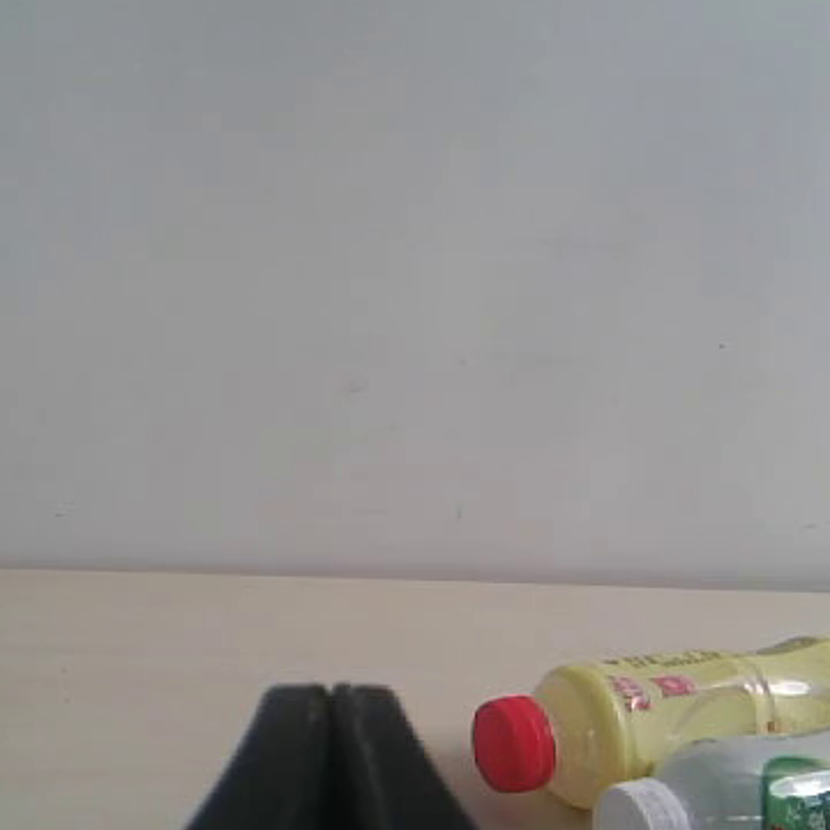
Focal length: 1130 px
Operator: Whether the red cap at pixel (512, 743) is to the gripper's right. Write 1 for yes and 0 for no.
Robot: 1
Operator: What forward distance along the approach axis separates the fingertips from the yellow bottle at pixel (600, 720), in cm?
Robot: 31.9 cm.
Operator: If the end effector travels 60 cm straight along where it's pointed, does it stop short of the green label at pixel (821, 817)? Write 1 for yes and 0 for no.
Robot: 0
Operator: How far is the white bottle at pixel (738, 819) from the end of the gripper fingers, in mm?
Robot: 367 mm.
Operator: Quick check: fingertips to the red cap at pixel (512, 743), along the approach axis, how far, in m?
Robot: 0.317 m.
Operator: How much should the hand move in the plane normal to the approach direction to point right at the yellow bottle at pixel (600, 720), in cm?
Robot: Right 11.6 cm and down 20.1 cm.
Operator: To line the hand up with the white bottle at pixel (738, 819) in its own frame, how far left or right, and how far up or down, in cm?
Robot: Right 15.5 cm and down 20.7 cm.
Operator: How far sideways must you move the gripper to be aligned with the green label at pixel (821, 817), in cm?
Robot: Right 19.1 cm.
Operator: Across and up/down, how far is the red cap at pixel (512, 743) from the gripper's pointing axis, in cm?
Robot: Right 7.8 cm and down 21.2 cm.
